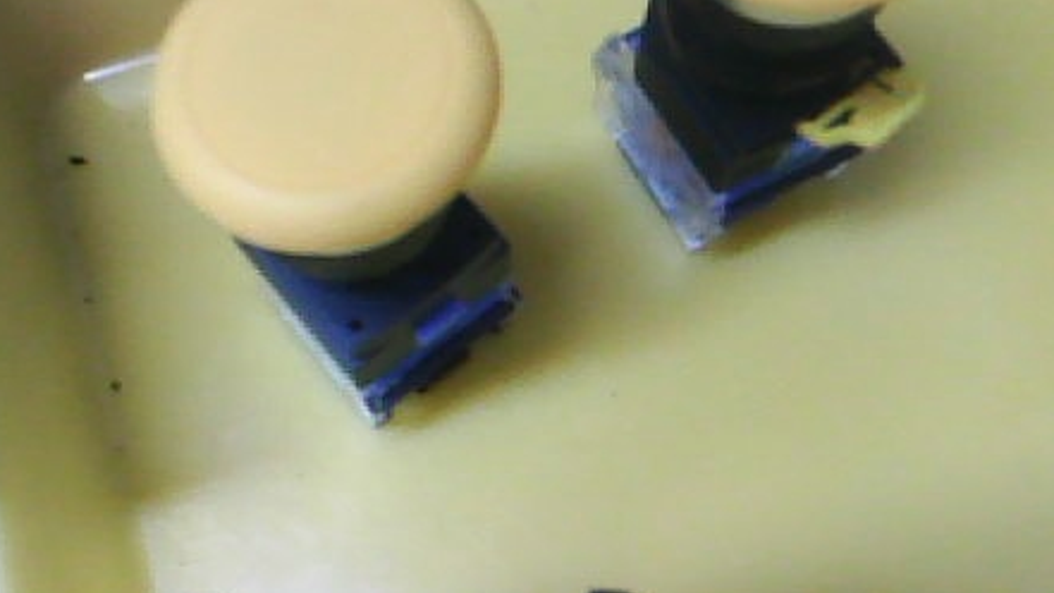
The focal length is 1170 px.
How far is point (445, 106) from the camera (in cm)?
12.3
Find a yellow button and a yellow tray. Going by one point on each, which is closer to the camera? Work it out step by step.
Yellow button: at (326, 75), depth ≈ 12.5 cm
Yellow tray: at (863, 438), depth ≈ 18.7 cm
Comparison: 12.5 < 18.7
Closer to the camera: yellow button
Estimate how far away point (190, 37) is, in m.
0.128
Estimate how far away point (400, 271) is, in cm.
15.5
